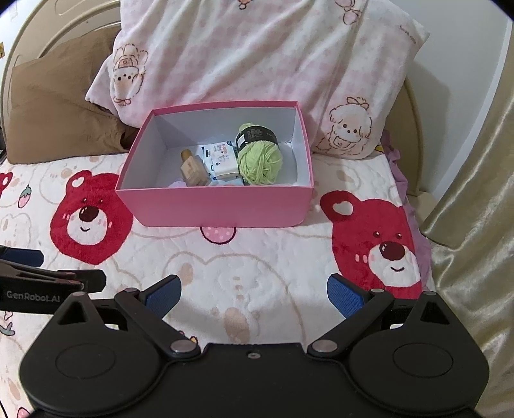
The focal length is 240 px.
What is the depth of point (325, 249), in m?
0.359
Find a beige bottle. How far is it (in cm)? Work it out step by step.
Pixel: (195, 174)
Edges: (181, 173), (203, 164)
Size in the image = sqrt((203 - 181)^2 + (173 - 164)^2) = 24 px
Physical size ≈ 4.1 cm
Distance from the camera = focal length * physical size / size in the image = 240 * 4.1 / 24 = 41.0 cm
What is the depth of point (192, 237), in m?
0.381
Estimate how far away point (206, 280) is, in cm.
33.7
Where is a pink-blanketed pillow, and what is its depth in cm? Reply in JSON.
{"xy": [338, 57], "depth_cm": 33.5}
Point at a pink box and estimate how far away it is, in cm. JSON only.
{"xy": [170, 129], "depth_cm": 44.6}
